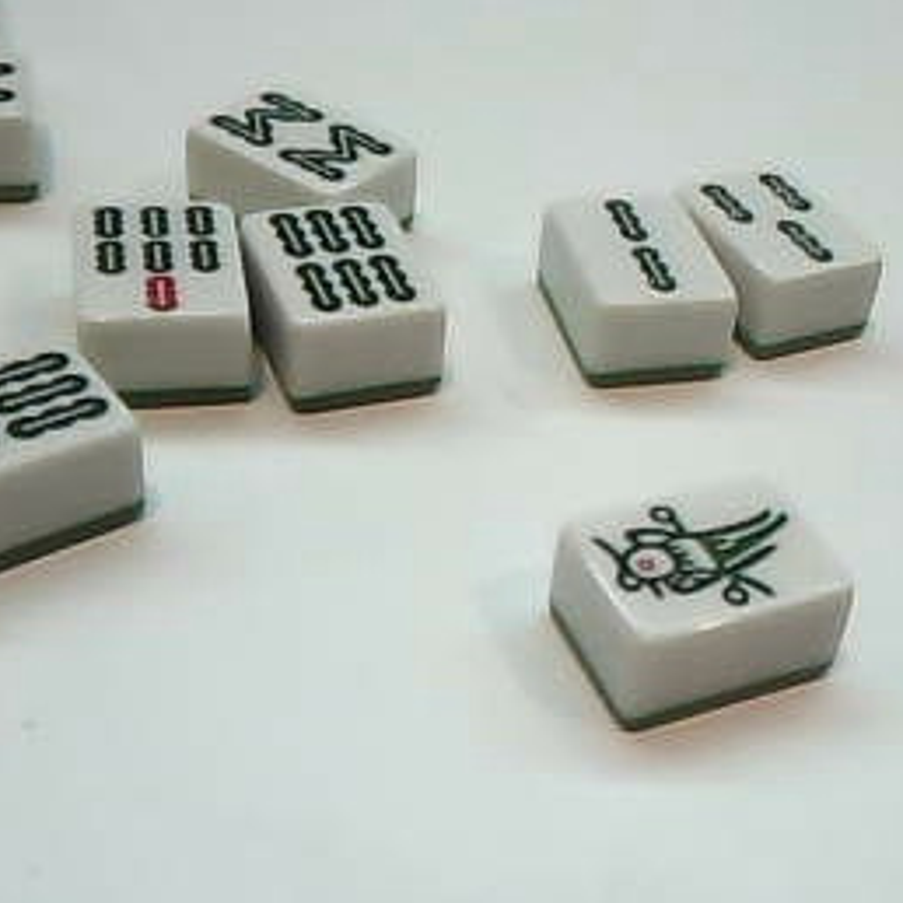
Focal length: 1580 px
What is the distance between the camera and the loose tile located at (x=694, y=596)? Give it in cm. 26.6 centimeters
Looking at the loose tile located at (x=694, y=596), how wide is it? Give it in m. 0.050 meters
